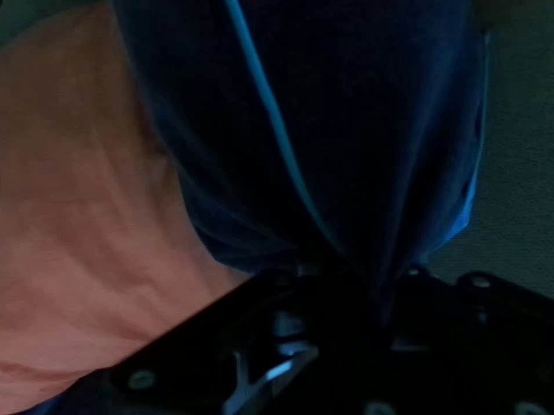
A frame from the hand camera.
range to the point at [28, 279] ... 36.9 centimetres
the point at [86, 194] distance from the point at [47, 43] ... 15.7 centimetres
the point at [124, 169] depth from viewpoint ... 36.2 centimetres
